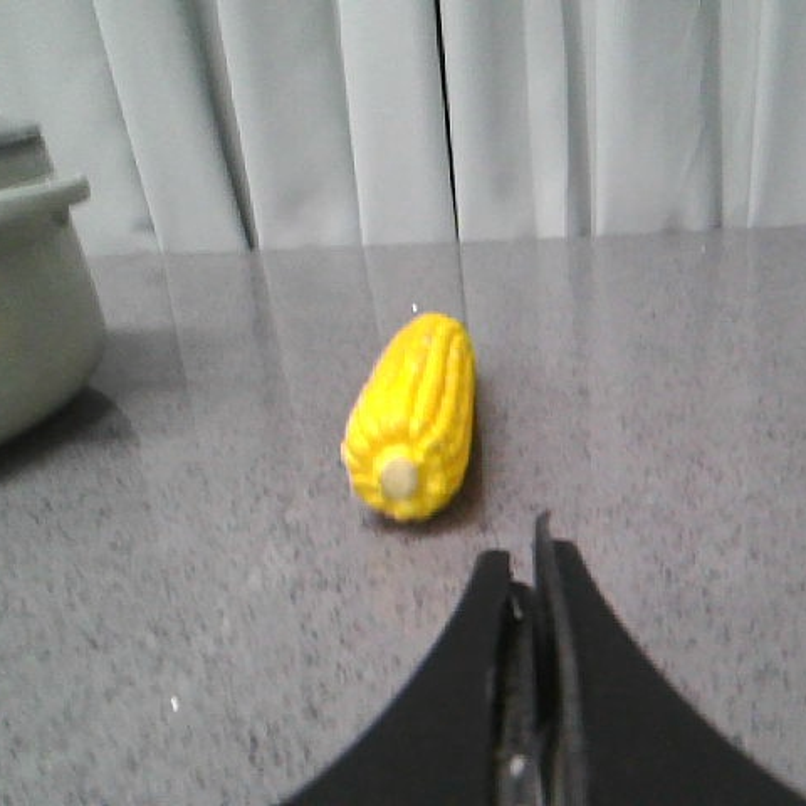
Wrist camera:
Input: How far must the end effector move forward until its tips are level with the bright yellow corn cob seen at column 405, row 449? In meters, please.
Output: 0.180 m
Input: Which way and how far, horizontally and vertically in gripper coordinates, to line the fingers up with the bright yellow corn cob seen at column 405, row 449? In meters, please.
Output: left by 0.044 m and down by 0.059 m
